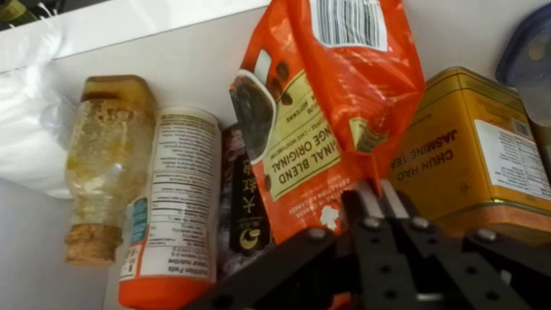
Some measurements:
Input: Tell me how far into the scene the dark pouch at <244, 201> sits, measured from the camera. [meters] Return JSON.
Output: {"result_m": 0.281}
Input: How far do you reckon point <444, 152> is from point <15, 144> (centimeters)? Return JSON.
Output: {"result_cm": 28.2}
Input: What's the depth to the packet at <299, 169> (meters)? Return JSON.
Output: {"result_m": 0.183}
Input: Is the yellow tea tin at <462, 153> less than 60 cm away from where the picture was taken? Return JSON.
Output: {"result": true}
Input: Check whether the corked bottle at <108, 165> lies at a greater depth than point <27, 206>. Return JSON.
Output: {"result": false}
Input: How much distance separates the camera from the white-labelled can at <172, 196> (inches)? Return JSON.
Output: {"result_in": 10.2}
